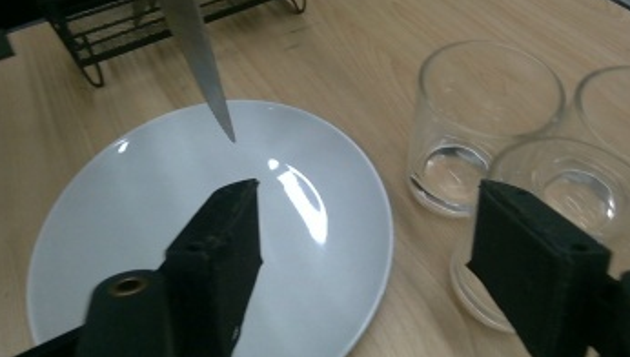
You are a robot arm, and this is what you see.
How far is the spot at (383, 175) from the plate near (133, 257)?
(1) 34.6 cm (2) 16.5 cm
-> (2)
How far is the spot at (252, 39) from the spot at (614, 106)?
(1) 46.3 cm (2) 17.6 cm (3) 28.5 cm
-> (3)
How far is the spot at (192, 248) from the spot at (86, 234)?
(1) 36.4 cm (2) 65.2 cm (3) 20.3 cm (4) 11.3 cm
-> (3)
How far is the spot at (175, 86) from the spot at (304, 108)?
(1) 11.2 cm (2) 23.2 cm
-> (1)
What's nearer the camera in this picture, the plate near (133, 257) or the spot at (175, 86)?
(1) the spot at (175, 86) (2) the plate near (133, 257)
-> (2)
How much farther from the camera is the spot at (252, 39) than the spot at (304, 108)?
(1) 8.1 cm (2) 5.3 cm (3) 18.7 cm (4) 12.3 cm
-> (2)
Under 56 cm from the camera, the spot at (383, 175)?
(1) Yes (2) No
-> (1)
Does the camera see the spot at (192, 248) at a greater distance than the spot at (614, 106)?
(1) No (2) Yes
-> (1)
